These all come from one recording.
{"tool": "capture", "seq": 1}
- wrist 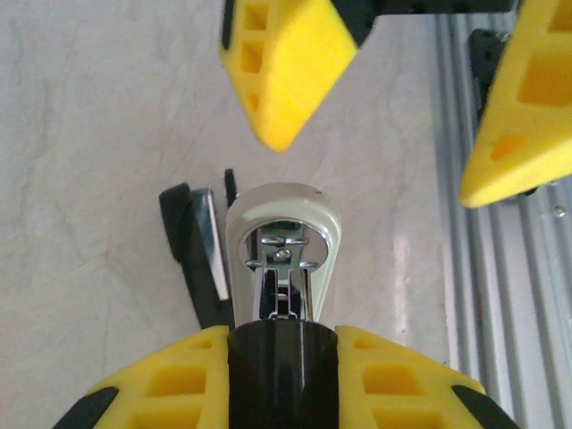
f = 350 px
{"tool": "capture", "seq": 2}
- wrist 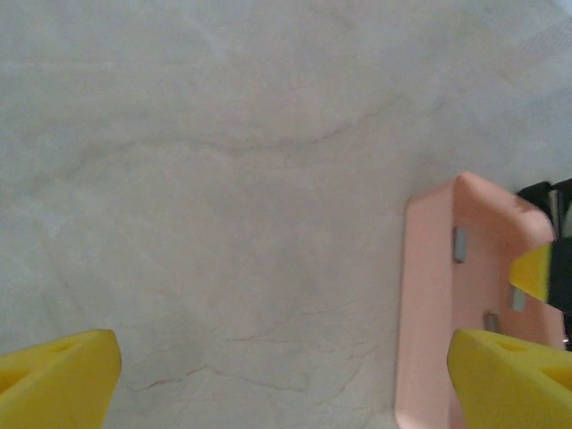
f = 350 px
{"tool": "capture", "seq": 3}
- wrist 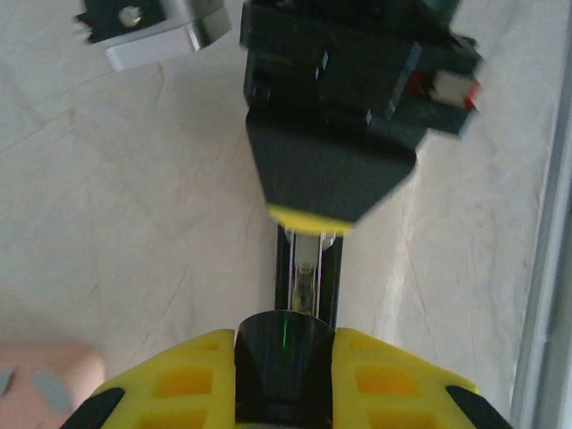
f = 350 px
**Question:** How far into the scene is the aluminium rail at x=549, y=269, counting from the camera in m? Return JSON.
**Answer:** {"value_m": 0.215}

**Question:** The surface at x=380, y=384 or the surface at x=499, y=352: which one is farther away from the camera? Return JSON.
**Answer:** {"value": "surface at x=499, y=352"}

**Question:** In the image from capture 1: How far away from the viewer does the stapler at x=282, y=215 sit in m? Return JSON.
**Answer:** {"value_m": 0.102}

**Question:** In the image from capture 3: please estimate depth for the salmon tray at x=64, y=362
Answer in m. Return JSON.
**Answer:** {"value_m": 0.194}

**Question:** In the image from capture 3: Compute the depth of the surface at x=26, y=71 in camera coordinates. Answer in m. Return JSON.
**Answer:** {"value_m": 0.189}

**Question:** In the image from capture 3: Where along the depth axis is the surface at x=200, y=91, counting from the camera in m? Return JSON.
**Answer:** {"value_m": 0.196}

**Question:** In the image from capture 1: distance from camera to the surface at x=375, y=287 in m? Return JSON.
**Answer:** {"value_m": 0.288}

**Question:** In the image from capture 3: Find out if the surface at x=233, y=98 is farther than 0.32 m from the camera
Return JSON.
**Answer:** {"value": false}

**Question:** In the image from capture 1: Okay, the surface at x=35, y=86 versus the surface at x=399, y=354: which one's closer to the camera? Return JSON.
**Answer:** {"value": "surface at x=399, y=354"}

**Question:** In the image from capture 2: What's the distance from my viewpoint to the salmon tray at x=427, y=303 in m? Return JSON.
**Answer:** {"value_m": 0.218}

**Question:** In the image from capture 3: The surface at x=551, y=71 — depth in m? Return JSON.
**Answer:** {"value_m": 0.212}

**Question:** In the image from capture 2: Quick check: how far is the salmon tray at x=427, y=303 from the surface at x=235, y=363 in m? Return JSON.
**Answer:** {"value_m": 0.123}

